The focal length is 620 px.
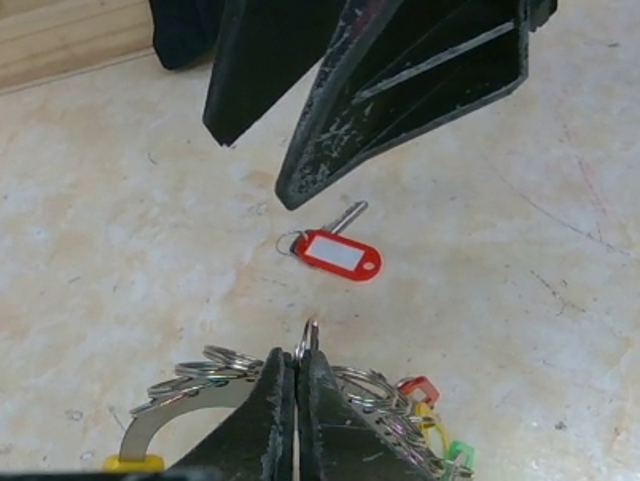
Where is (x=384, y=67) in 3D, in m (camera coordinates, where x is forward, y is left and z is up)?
(0.174, -0.017, 0.047)

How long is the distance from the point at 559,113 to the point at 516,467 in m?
0.218

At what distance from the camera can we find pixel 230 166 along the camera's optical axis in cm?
40.3

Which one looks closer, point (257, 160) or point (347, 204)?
point (347, 204)

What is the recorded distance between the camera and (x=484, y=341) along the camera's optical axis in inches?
11.47

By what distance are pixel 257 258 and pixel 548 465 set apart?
182mm

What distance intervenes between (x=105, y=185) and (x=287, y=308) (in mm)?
172

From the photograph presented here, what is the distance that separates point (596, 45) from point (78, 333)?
363mm

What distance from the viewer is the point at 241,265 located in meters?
0.349

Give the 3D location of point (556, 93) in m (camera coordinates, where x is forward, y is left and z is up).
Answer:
(0.389, -0.143, 0.089)

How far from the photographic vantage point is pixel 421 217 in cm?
34.6

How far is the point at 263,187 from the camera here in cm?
38.5

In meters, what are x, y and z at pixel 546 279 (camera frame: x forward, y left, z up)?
(0.306, -0.110, -0.019)

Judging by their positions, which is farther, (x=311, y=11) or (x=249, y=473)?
(x=311, y=11)

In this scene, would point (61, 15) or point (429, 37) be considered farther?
point (61, 15)

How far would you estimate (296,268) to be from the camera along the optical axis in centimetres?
34.0

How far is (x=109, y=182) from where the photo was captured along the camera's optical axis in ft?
1.368

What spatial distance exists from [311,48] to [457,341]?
0.511 ft

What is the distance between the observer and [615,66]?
394mm

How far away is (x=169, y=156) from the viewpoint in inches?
16.61

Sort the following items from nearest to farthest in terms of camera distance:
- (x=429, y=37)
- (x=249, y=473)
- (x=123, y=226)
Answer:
(x=249, y=473), (x=429, y=37), (x=123, y=226)

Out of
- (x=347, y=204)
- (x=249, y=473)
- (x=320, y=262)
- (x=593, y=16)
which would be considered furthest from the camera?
(x=593, y=16)

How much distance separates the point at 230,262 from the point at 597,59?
0.261 metres
